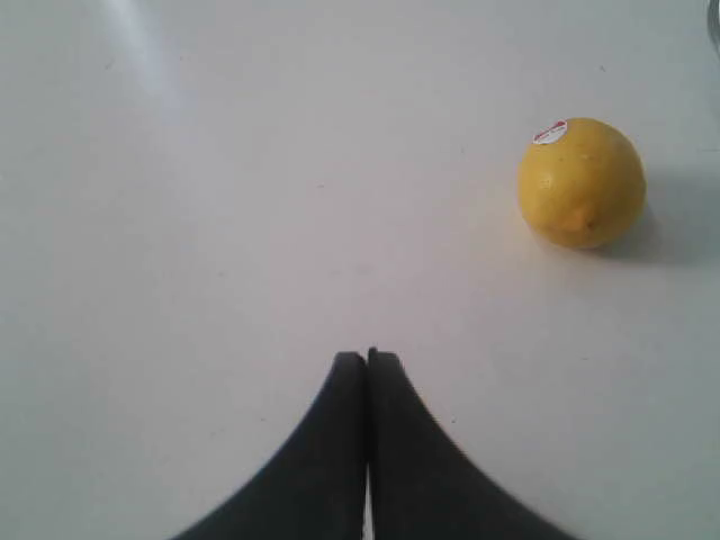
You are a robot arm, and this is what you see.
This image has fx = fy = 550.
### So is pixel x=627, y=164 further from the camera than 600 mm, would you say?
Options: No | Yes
No

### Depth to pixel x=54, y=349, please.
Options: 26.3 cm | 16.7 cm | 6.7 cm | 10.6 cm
26.3 cm

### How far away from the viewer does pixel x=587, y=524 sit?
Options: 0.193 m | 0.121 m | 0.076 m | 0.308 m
0.193 m

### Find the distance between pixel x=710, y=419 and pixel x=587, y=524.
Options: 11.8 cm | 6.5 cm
6.5 cm

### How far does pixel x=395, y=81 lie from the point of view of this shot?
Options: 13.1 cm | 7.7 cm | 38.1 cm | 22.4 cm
38.1 cm

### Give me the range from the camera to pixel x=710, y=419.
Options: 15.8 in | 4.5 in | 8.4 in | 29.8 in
8.4 in

